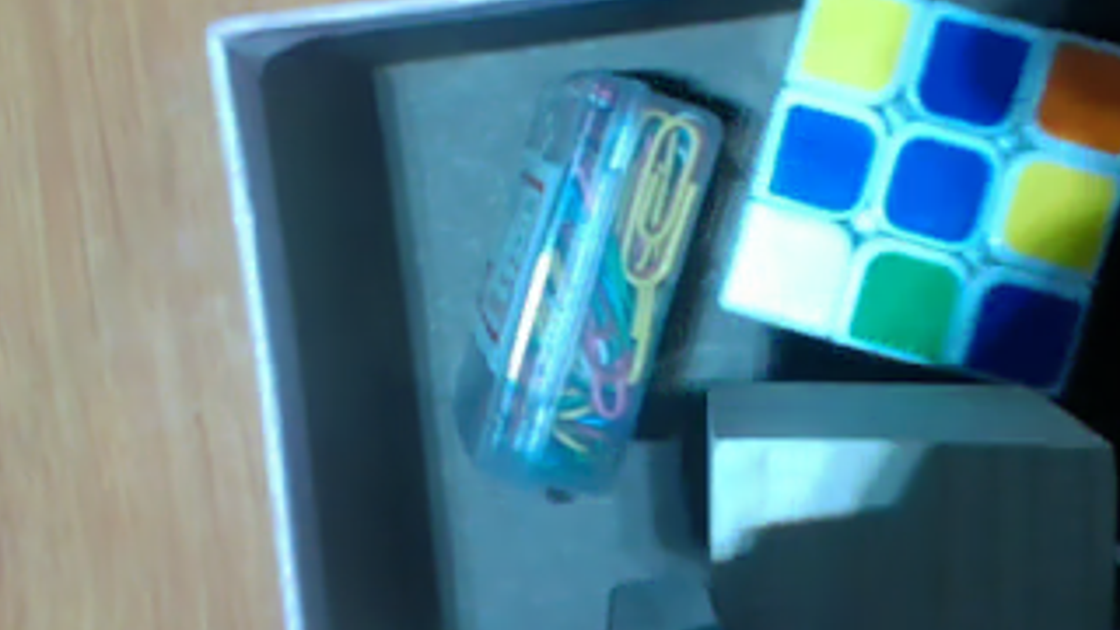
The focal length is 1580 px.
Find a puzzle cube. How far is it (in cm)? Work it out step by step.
Pixel: (953, 138)
Edge pixels: (764, 133), (1107, 231)
Apparent size = sqrt((1107 - 764)^2 + (231 - 133)^2) = 357 px
True size ≈ 5.4 cm
Depth = focal length * true size / apparent size = 1580 * 5.4 / 357 = 23.9 cm
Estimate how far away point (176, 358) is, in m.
0.315
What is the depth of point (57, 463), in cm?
31.8
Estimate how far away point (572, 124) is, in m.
0.264
